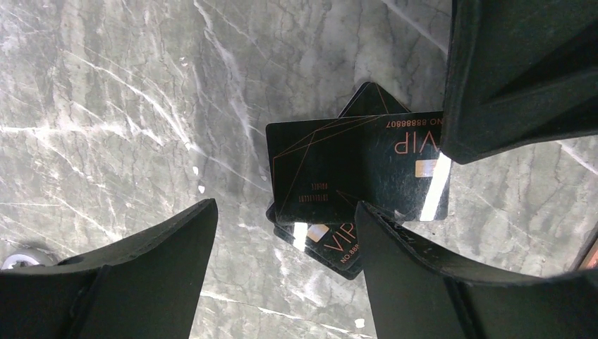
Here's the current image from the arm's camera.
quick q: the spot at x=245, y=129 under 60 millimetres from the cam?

No

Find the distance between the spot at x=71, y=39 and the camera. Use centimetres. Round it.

15 centimetres

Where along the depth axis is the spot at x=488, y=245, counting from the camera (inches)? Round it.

6 inches

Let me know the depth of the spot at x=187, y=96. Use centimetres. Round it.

15 centimetres

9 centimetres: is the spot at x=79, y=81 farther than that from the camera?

Yes

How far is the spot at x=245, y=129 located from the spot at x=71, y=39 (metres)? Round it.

0.10 metres

